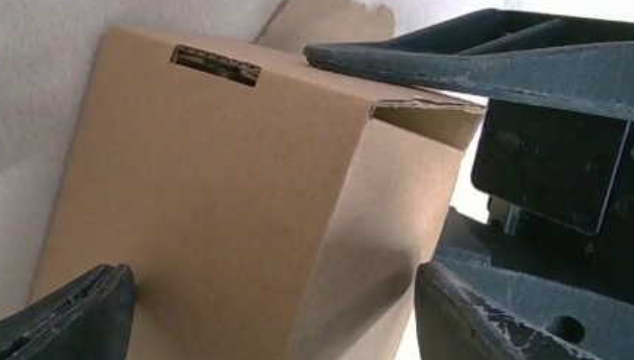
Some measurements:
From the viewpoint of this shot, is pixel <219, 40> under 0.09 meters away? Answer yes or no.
No.
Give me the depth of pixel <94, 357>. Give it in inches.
4.6 inches.
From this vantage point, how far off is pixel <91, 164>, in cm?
16.7 centimeters.
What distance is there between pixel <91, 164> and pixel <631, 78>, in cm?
13.7 centimeters.
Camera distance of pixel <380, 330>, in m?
0.154 meters.
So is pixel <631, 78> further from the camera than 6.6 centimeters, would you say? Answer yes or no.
Yes.
